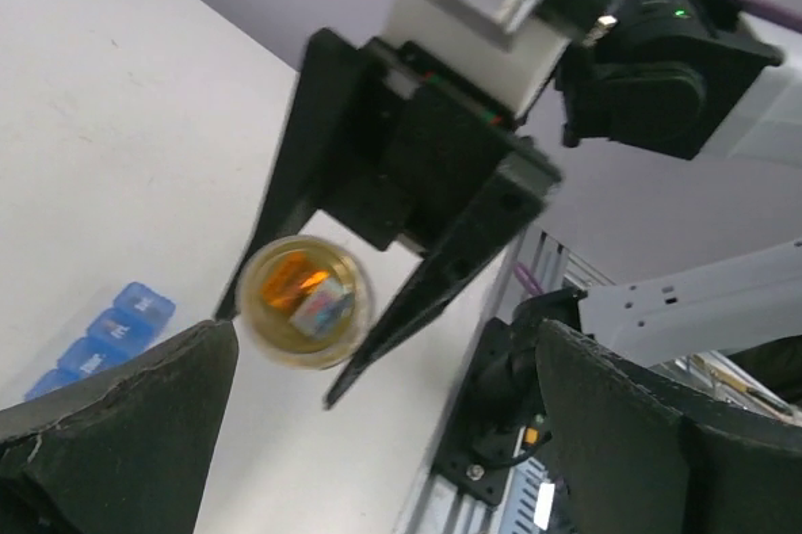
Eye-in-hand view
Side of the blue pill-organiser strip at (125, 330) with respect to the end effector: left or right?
Left

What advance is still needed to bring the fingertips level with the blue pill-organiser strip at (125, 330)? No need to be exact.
About 12 centimeters

